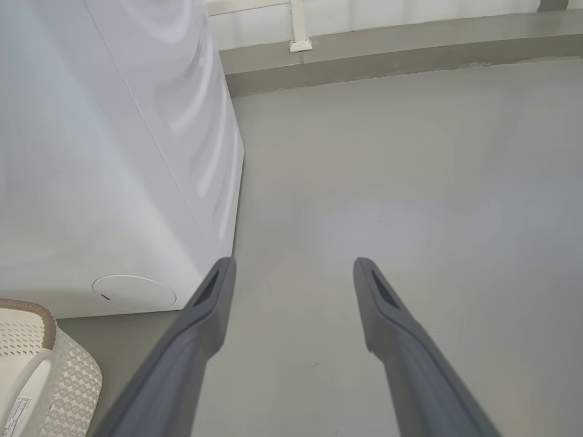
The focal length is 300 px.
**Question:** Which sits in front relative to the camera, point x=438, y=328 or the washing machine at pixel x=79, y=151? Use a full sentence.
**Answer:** From the camera's viewpoint, the closer of point x=438, y=328 and the washing machine at pixel x=79, y=151 is the washing machine at pixel x=79, y=151.

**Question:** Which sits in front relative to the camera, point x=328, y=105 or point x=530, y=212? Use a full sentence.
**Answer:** From the camera's viewpoint, the closer of point x=328, y=105 and point x=530, y=212 is point x=530, y=212.

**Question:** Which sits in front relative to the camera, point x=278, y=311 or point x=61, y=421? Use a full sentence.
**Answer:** From the camera's viewpoint, the closer of point x=278, y=311 and point x=61, y=421 is point x=61, y=421.

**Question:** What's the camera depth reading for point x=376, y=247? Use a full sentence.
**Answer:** The camera sees point x=376, y=247 at a depth of 49.7 centimetres.

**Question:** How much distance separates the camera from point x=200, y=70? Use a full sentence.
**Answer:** The distance from the camera to point x=200, y=70 is 43.5 centimetres.

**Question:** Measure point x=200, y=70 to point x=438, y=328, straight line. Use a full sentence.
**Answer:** Measured in 3D, the distance from point x=200, y=70 to point x=438, y=328 is 49.4 centimetres.

